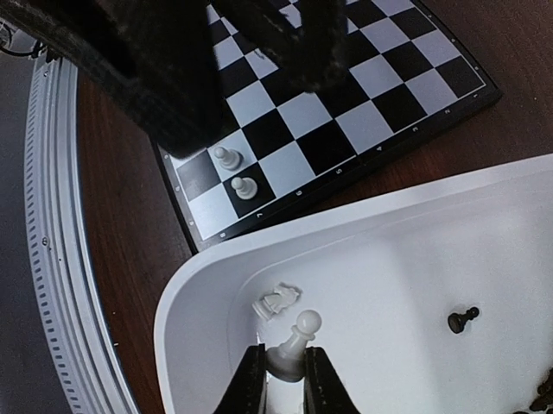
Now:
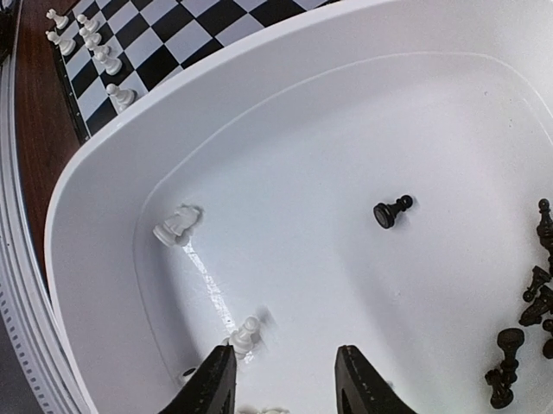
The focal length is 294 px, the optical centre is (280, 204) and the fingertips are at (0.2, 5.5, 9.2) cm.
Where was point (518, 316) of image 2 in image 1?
[529, 403]
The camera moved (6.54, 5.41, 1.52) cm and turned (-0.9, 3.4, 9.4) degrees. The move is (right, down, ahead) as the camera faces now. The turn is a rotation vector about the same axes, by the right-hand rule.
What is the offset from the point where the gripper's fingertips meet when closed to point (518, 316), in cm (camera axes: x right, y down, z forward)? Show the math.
In image 1: (529, 403)
Lens distortion: too large to triangulate
Depth: about 14.4 cm
Right of the camera: about 16.2 cm
Down from the camera: about 7.7 cm
Offset = (right, down, depth) - fingertips = (16.2, 7.7, 14.4) - (0.2, 5.5, 9.2) = (16.0, 2.2, 5.2) cm
Between the fingers? no
